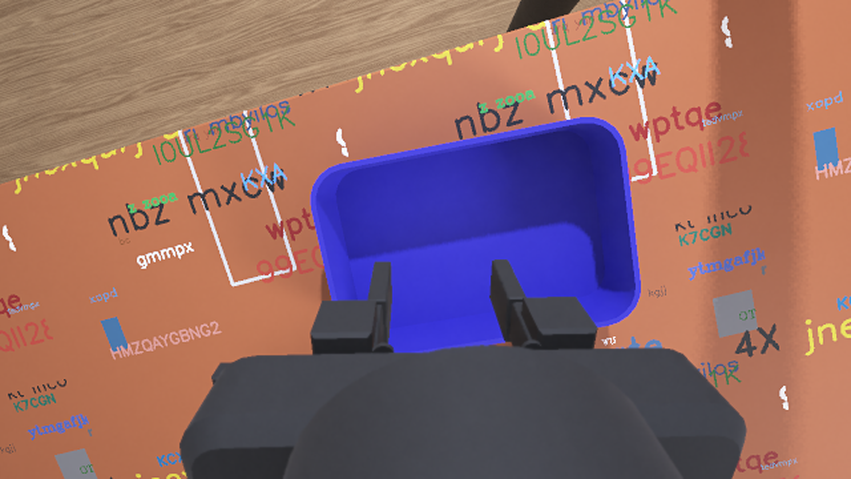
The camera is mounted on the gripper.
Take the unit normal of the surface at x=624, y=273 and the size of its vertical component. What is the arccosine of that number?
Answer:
90°.
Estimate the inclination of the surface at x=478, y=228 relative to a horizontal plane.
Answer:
0°.
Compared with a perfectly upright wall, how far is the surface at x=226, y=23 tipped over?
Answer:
90°.
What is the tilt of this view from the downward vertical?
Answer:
9°.
